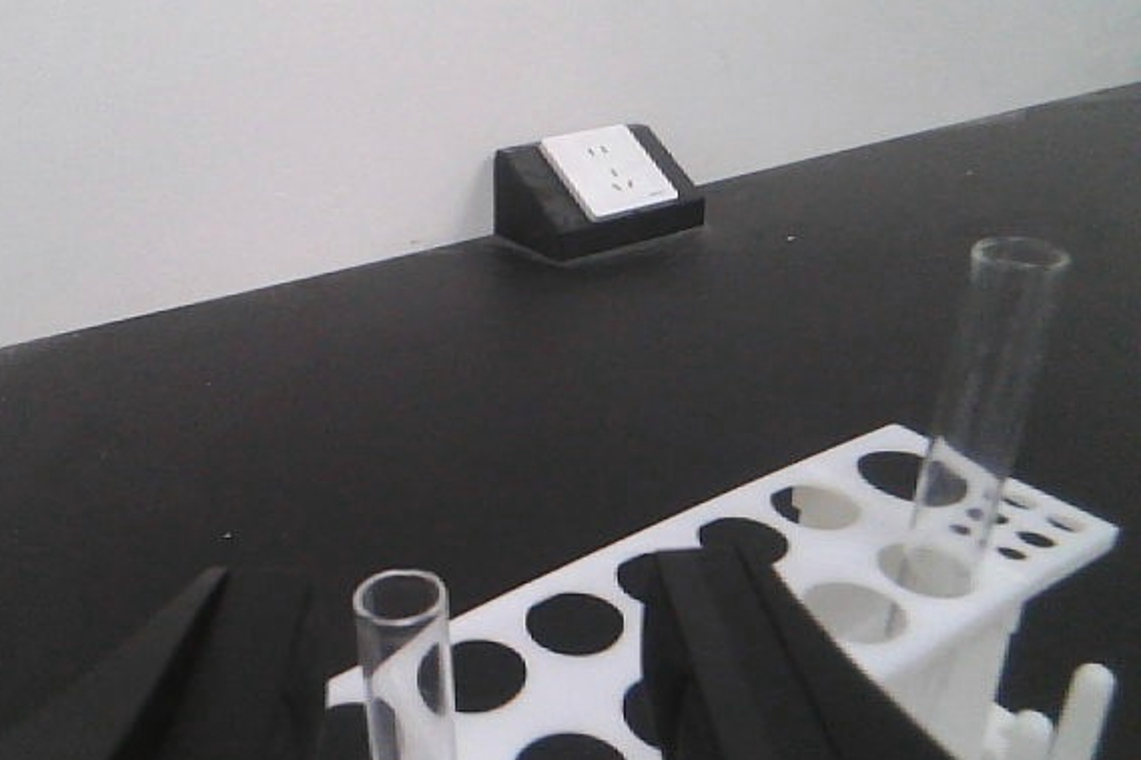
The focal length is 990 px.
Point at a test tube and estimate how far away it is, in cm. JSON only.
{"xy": [400, 606], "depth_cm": 16.4}
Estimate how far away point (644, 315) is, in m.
0.64
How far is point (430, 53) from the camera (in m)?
0.71
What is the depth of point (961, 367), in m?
0.22
